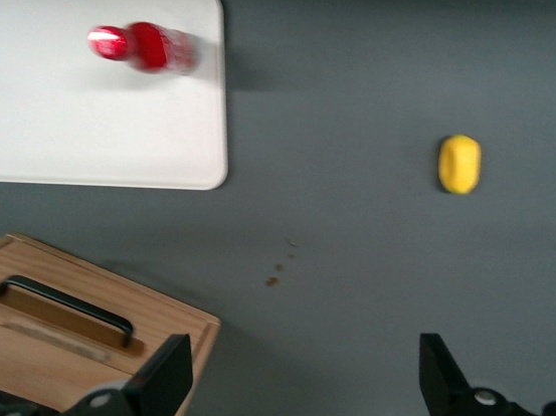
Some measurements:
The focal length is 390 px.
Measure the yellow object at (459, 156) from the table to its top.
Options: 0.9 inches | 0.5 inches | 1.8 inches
1.8 inches
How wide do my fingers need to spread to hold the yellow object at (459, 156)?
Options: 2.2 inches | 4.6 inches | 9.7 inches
2.2 inches
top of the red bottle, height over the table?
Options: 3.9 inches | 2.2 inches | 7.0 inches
7.0 inches
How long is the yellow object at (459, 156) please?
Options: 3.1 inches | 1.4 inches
3.1 inches
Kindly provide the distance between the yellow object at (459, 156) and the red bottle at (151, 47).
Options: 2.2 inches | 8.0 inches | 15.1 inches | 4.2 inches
15.1 inches
